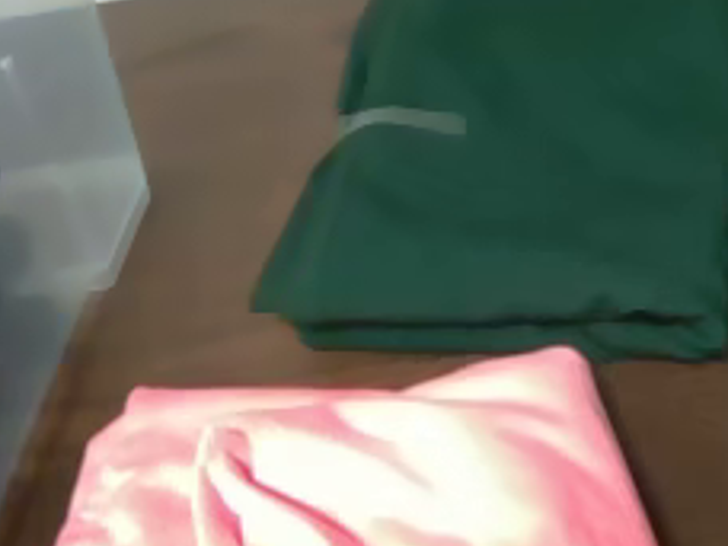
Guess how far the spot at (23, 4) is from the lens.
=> 34.1 cm.
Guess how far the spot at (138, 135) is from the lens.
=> 49.4 cm.
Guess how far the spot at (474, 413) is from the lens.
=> 26.6 cm.
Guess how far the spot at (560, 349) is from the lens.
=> 28.2 cm.
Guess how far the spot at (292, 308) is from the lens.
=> 33.6 cm.
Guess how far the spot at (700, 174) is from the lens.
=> 34.2 cm.
